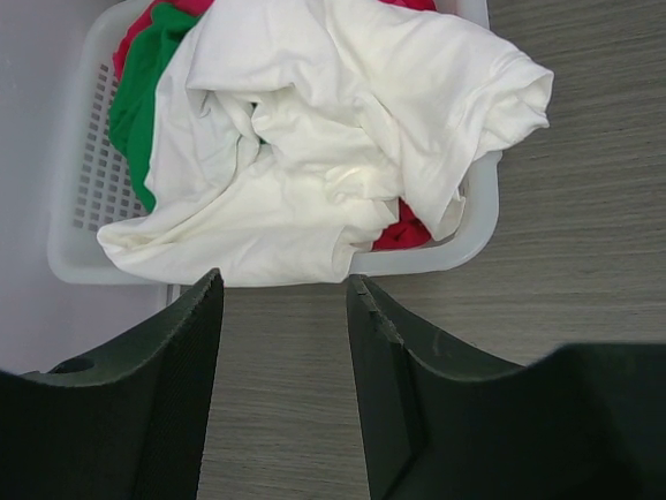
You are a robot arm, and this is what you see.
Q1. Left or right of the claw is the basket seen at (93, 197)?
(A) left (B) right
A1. (A)

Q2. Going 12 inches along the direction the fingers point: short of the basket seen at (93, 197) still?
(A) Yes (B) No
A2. (B)

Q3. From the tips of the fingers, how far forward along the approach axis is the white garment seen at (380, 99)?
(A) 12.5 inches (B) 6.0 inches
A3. (B)

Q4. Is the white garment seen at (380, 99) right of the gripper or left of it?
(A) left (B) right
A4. (B)

